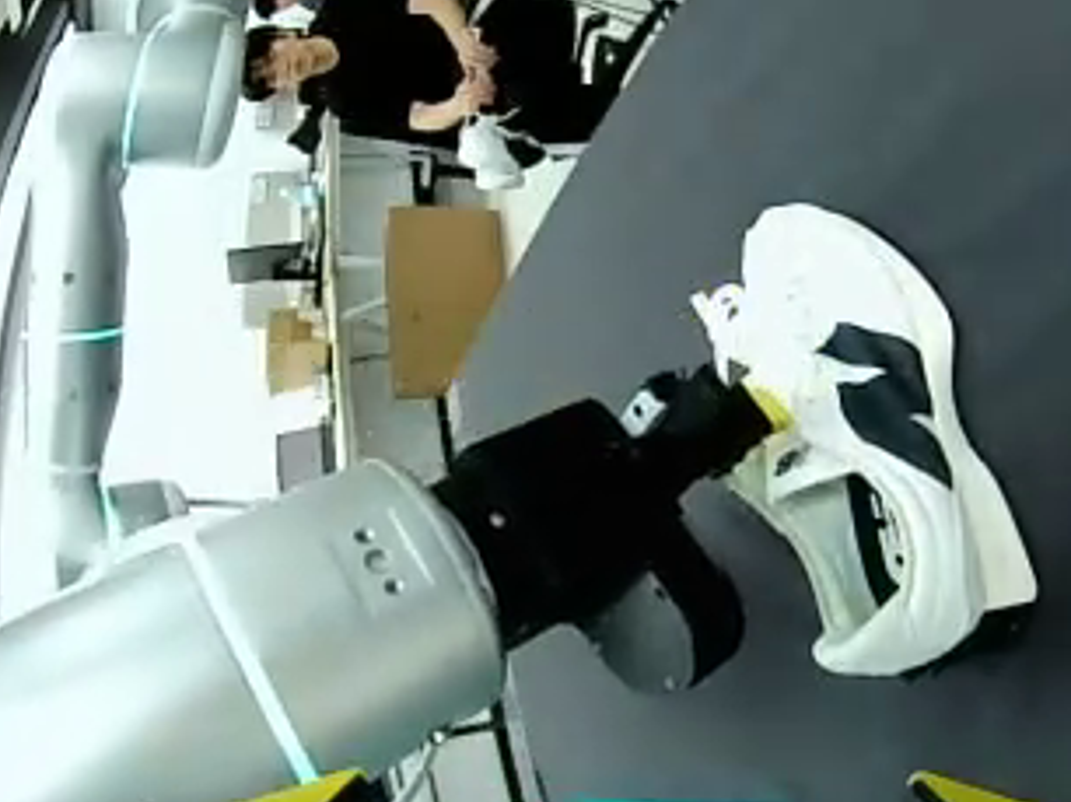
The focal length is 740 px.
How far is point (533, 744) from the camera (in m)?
1.03
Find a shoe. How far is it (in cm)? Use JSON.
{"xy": [869, 474], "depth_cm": 33.9}
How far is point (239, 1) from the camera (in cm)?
49.2
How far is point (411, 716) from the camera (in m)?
0.21
